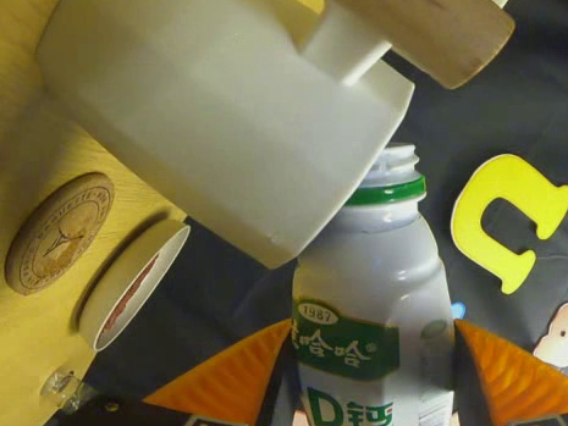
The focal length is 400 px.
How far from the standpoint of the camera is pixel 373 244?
0.104 metres

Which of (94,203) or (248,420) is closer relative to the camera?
(248,420)

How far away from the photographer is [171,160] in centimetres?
8.2

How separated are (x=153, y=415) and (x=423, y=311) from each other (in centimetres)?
7.9

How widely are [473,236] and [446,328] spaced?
739mm

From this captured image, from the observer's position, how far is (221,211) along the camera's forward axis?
8.5 cm

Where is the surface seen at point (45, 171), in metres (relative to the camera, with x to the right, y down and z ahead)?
(-0.096, -0.015, 0.138)

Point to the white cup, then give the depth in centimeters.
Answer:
[214, 92], 7.8 centimeters

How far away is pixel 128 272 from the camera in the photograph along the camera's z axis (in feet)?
0.944

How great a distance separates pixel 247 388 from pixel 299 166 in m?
0.075

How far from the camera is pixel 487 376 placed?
3.77 inches

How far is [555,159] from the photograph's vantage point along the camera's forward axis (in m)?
0.760

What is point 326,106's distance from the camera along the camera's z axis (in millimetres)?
79

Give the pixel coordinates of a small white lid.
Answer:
[133,282]

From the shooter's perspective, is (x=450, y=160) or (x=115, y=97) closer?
(x=115, y=97)

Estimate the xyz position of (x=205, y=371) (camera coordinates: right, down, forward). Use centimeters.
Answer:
(-2.7, 5.6, 11.4)

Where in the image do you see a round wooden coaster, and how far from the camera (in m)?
(59, 231), 0.168 m

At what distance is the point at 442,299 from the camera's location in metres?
0.111

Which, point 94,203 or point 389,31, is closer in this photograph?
point 389,31

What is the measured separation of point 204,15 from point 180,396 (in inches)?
4.35
